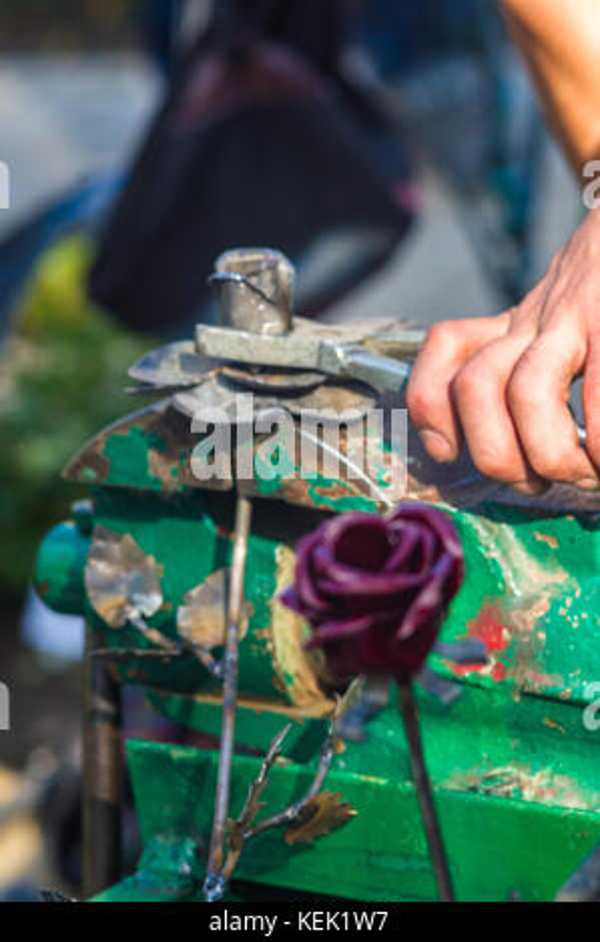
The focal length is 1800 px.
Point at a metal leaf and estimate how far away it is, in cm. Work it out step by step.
Pixel: (121, 580)
Endpoints: (103, 528), (135, 620)
Apparent span = sqrt((135 - 103)^2 + (620 - 528)^2) = 97 px
Actual span: about 4.9 cm
Distance = focal length * actual span / apparent span = 1800 * 4.9 / 97 = 90.9 cm
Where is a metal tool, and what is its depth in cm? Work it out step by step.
Pixel: (314, 353)
Endpoints: (197, 339), (408, 365)
Apparent span = sqrt((408 - 197)^2 + (365 - 339)^2) = 213 px
Actual span: about 10.2 cm
Distance = focal length * actual span / apparent span = 1800 * 10.2 / 213 = 86.2 cm
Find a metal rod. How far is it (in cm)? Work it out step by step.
Pixel: (229, 702)
Endpoints: (213, 898), (245, 498)
Apparent span = sqrt((245 - 213)^2 + (898 - 498)^2) = 401 px
Actual span: about 17.7 cm
Distance = focal length * actual span / apparent span = 1800 * 17.7 / 401 = 79.5 cm
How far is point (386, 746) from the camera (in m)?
0.857
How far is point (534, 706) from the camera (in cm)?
82.7
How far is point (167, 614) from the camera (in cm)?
88.9
